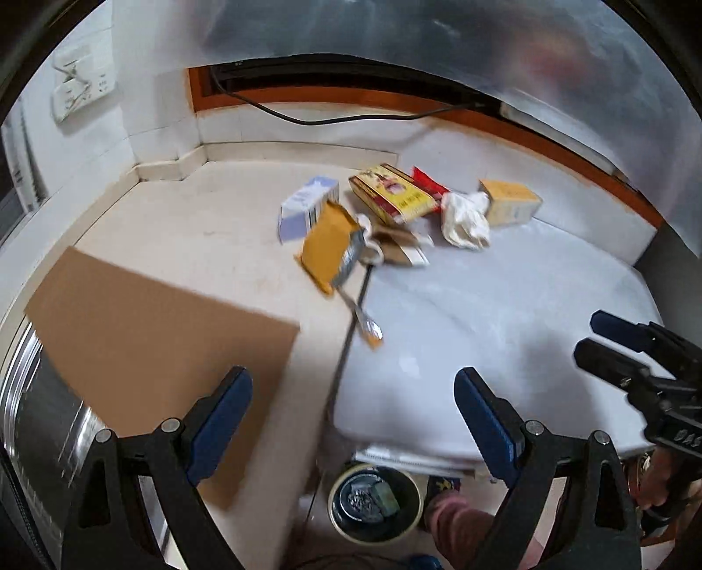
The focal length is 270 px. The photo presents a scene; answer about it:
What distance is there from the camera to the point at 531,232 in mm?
360

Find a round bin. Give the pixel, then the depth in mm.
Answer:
(373, 501), 663 mm

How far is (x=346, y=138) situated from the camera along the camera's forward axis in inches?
15.41

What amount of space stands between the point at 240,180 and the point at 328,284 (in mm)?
293

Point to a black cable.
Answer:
[332,120]

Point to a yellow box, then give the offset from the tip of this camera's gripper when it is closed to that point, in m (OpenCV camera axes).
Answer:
(509, 202), offset (0.228, -0.170, 0.192)

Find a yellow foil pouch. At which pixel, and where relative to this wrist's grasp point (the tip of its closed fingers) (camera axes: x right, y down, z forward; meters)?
(329, 245), offset (-0.018, -0.081, 0.107)

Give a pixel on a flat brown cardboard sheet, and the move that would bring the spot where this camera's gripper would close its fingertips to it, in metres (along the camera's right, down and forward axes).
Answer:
(153, 333), offset (-0.188, 0.000, 0.078)

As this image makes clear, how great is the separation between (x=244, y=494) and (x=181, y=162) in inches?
21.22

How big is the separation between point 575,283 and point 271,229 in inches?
17.13

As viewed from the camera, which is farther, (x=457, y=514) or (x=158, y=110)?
(x=457, y=514)

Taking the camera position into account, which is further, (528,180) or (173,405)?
(528,180)

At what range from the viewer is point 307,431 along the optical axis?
0.179m

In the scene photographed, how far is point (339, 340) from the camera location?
22.8cm

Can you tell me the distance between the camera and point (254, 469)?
15.6 centimetres

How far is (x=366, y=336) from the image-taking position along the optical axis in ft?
0.755

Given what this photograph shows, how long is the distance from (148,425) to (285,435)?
0.119 m

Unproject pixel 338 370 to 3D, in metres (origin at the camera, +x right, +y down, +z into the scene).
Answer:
(-0.010, 0.060, 0.215)

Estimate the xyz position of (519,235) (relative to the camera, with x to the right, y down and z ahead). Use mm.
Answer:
(261, -95, 350)

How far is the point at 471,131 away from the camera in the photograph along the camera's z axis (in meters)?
0.324

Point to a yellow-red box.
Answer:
(392, 197)

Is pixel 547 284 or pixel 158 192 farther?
pixel 158 192

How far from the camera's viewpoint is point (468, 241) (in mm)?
307
